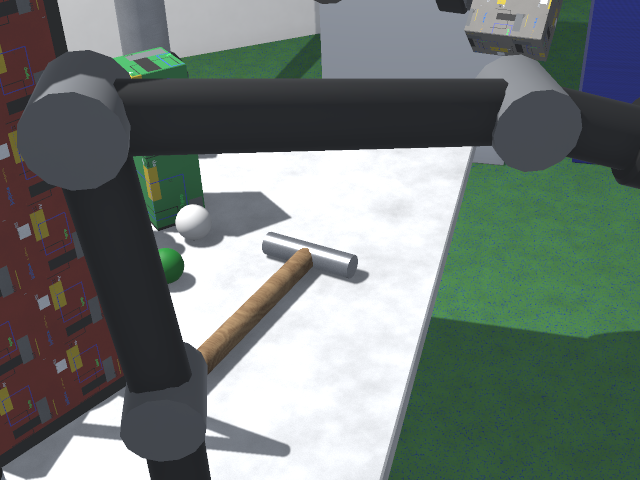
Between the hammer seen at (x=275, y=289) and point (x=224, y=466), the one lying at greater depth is the hammer seen at (x=275, y=289).
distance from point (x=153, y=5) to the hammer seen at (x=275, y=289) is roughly 44.9 centimetres
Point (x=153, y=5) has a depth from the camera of 107.6 centimetres.
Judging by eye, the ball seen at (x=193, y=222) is 96.5 centimetres from the camera.
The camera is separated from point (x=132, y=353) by 49.7 centimetres.
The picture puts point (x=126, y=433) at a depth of 51.8 centimetres.
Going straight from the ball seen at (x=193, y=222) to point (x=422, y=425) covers 78.3 centimetres.
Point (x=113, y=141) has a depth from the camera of 41.1 centimetres.
